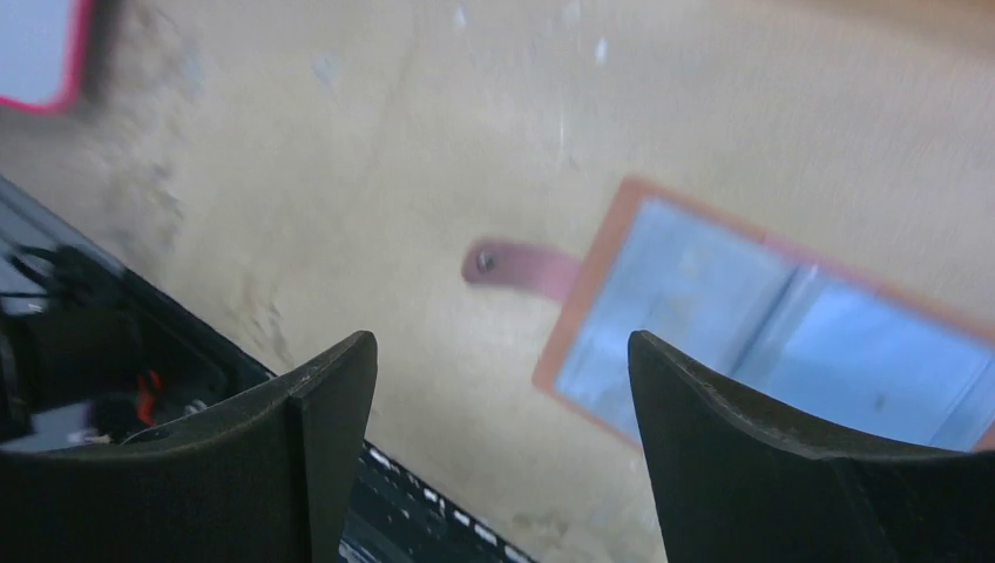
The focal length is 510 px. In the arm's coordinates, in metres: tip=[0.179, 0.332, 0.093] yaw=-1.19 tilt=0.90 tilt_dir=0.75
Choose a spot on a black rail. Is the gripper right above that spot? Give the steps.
Black rail: at (106, 352)
Going straight down, the gripper lands at: (583, 311)
Gap right in the picture ≈ -0.302 m
Gap up in the picture ≈ -0.038 m
Picture right, in the arm's axes = (cos(yaw), sin(yaw)) = (cos(-1.19), sin(-1.19)) = (0.372, -0.928)
Picture up, in the arm's axes = (-sin(yaw), cos(yaw)) = (0.928, 0.372)
Move = gap right * picture right + gap up * picture up = -0.302 * (0.372, -0.928) + (-0.038) * (0.928, 0.372) = (-0.148, 0.266) m
Target = tip + move = (0.179, 0.332) + (-0.148, 0.266) = (0.031, 0.598) m
Length of the move = sqrt((-0.148)^2 + 0.266^2) = 0.304 m
Lined up (within 0.02 m)? 0.304 >= 0.02, so no
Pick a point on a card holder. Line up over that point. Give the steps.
Card holder: at (774, 323)
Going straight down, the gripper lands at: (583, 311)
Gap right in the picture ≈ 0.077 m
Gap up in the picture ≈ -0.001 m
Picture right, in the arm's axes = (cos(yaw), sin(yaw)) = (cos(-1.19), sin(-1.19)) = (0.372, -0.928)
Picture up, in the arm's axes = (-sin(yaw), cos(yaw)) = (0.928, 0.372)
Move = gap right * picture right + gap up * picture up = 0.077 * (0.372, -0.928) + (-0.001) * (0.928, 0.372) = (0.028, -0.072) m
Target = tip + move = (0.179, 0.332) + (0.028, -0.072) = (0.207, 0.260) m
Length of the move = sqrt(0.028^2 + (-0.072)^2) = 0.077 m
Lined up already (within 0.02 m)? 0.077 >= 0.02, so no
